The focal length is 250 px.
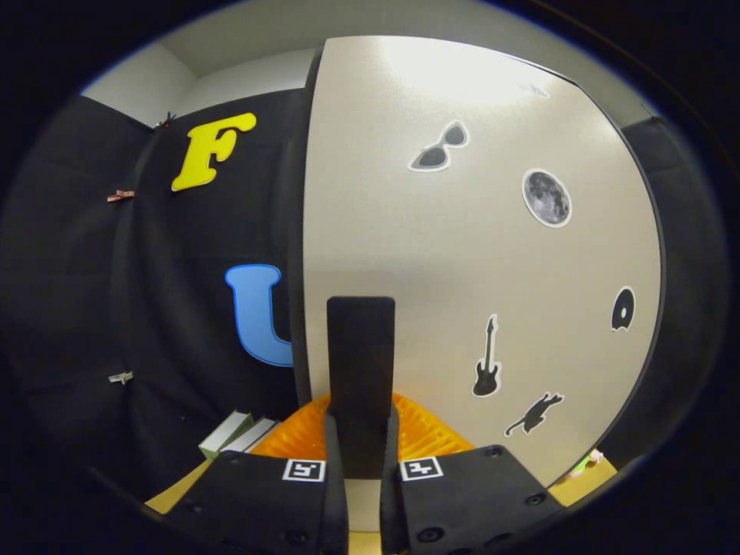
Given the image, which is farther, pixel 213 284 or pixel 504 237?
pixel 213 284

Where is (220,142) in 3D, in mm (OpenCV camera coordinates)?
(-422, -455, 532)

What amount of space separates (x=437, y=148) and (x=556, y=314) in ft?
0.513

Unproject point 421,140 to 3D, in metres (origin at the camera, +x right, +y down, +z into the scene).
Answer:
(0.035, -0.107, 0.146)

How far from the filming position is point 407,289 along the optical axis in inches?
5.81

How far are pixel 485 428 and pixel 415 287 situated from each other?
0.140m

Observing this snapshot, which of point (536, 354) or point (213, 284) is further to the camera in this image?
point (213, 284)

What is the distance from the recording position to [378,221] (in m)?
0.148

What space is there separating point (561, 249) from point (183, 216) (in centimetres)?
77.8

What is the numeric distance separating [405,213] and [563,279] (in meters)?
0.125

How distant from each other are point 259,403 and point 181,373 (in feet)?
0.834

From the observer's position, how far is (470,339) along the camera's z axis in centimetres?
14.7

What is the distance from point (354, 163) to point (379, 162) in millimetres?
16

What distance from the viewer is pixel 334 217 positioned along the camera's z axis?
14.8cm

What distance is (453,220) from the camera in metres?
0.146

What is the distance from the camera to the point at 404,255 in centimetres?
14.8

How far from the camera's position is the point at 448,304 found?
147 mm

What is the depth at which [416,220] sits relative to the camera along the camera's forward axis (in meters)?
0.147

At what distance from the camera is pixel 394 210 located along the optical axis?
14.8 centimetres

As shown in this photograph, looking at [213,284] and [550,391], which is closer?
[550,391]

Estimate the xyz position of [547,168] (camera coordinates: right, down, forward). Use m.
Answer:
(0.136, -0.097, 0.139)
